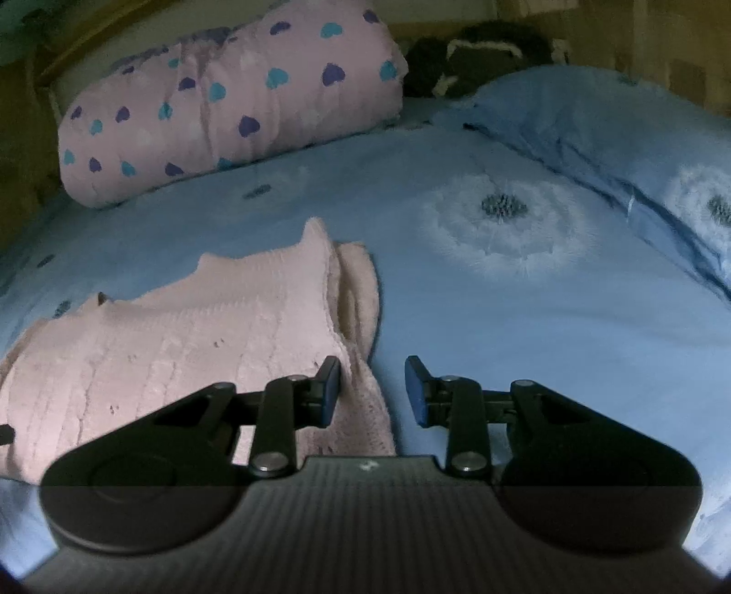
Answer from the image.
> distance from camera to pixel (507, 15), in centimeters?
87 cm
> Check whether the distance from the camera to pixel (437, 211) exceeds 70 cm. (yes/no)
No
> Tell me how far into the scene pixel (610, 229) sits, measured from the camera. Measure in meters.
0.26 m
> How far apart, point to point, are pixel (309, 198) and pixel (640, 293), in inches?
15 in
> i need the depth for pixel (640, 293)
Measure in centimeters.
20 cm
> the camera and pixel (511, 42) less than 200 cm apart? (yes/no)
Yes
